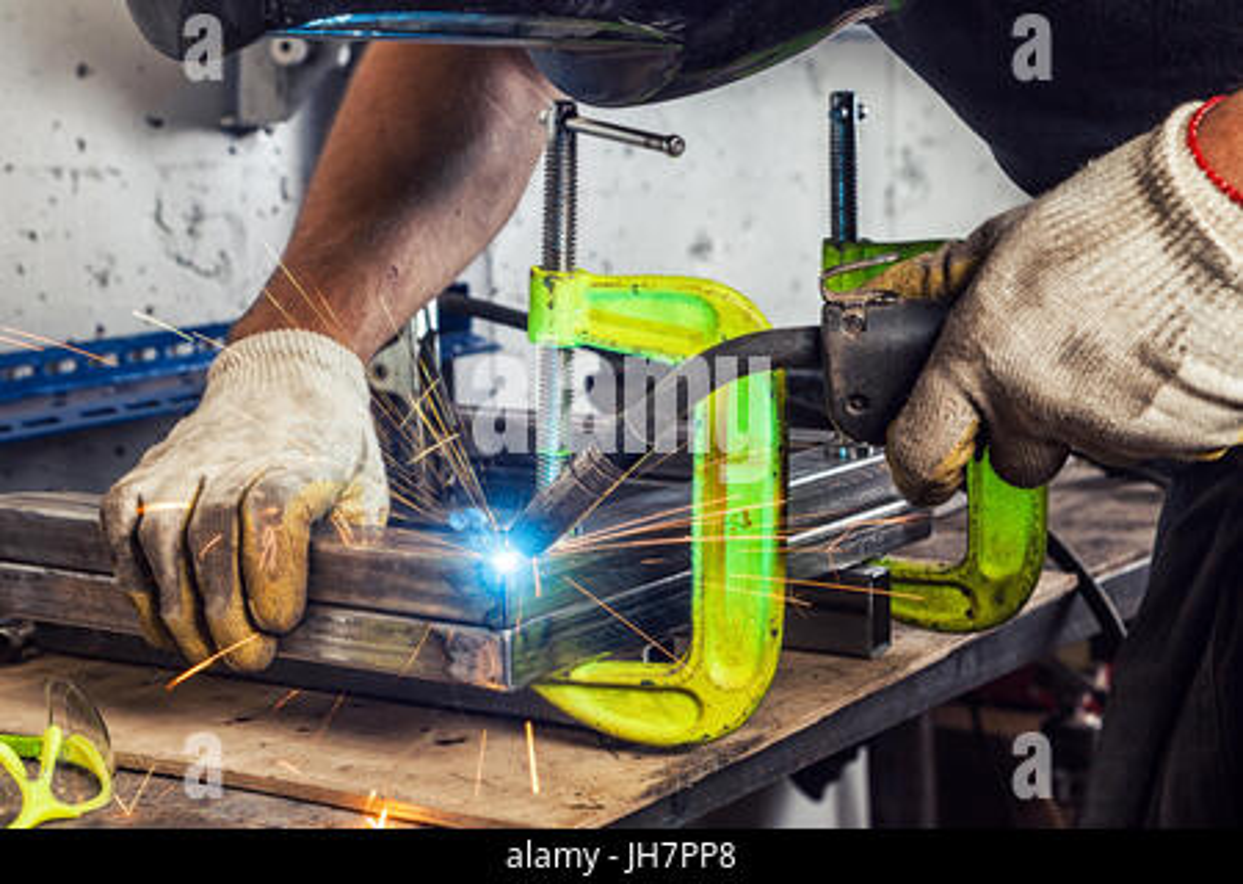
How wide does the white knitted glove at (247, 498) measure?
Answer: about 11.7 cm
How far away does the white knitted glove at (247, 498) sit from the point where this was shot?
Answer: about 113.6 cm
